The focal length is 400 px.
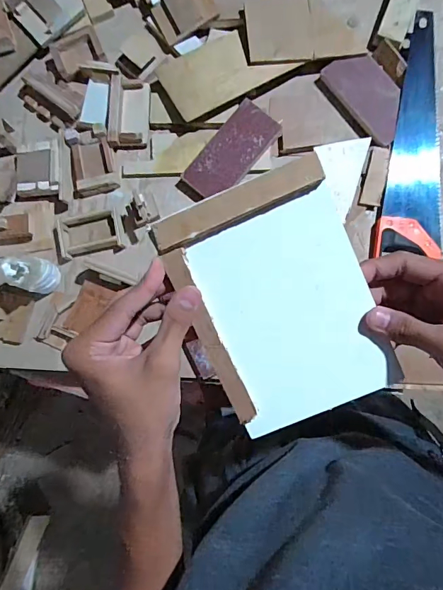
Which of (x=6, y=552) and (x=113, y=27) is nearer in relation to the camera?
(x=113, y=27)

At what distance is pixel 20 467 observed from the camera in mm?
1484

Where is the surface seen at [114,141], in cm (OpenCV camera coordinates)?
(-20.5, -29.5, 77.3)

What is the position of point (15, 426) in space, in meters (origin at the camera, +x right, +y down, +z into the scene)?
(-0.763, 0.485, 1.492)

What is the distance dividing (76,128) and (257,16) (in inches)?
16.20

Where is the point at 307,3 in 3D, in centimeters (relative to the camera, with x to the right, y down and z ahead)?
(16.5, -56.1, 77.5)

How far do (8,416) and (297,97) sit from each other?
4.735 feet

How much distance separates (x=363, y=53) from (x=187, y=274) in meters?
0.714

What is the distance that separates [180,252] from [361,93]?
0.638 m

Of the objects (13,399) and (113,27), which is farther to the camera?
(13,399)

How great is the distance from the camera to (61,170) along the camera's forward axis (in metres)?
0.774

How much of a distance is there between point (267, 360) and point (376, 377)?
8.5 cm

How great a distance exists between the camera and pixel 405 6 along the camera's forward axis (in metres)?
0.766

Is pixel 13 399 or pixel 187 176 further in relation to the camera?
pixel 13 399

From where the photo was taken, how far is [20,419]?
4.886 feet

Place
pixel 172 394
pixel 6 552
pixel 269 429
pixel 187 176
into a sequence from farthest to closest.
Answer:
pixel 6 552 → pixel 187 176 → pixel 269 429 → pixel 172 394

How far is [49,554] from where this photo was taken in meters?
1.469

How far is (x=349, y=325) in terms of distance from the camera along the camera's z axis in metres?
0.317

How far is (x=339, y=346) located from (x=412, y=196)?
0.535 meters

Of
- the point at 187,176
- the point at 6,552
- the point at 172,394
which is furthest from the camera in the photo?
the point at 6,552

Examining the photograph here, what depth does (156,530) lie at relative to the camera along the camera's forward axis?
0.967ft

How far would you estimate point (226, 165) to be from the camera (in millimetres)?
763

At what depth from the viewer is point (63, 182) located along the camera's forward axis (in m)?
0.775
